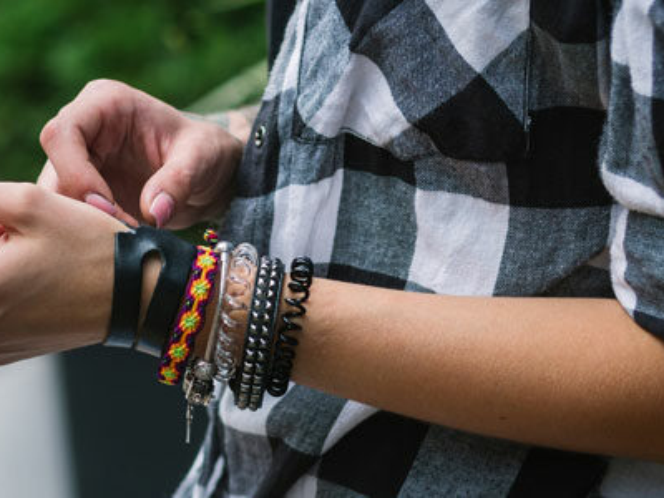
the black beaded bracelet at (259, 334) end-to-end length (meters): 0.062
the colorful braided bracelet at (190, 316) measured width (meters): 0.011
